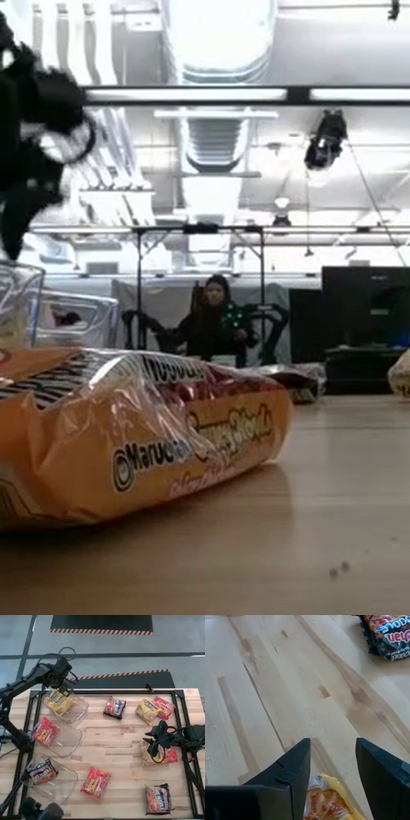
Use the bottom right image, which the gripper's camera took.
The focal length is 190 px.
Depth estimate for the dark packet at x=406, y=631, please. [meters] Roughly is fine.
Roughly 0.26 m
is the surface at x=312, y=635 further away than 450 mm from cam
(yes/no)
No
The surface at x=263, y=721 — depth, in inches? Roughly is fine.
Roughly 9 in
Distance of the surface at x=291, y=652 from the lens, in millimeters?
Roughly 300 mm
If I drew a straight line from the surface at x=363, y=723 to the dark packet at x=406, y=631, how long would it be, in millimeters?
Roughly 152 mm
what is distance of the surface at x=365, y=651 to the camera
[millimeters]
Roughly 289 mm
